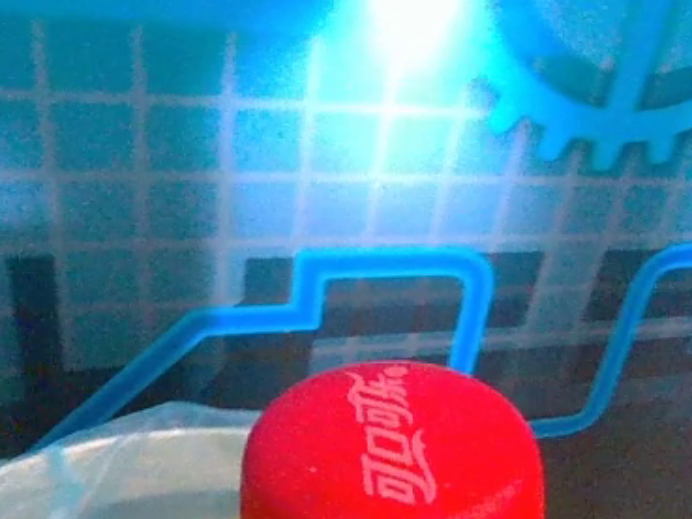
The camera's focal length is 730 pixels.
1. Which sits further from the lens, pixel (482, 197) or pixel (188, 103)?
Pixel (482, 197).
2. Which sits further from the lens, pixel (396, 482) or the blue gear-printed backdrop at (685, 42)?
The blue gear-printed backdrop at (685, 42).
3. Which sits further from the lens, pixel (377, 120) or pixel (355, 351)?
Pixel (355, 351).
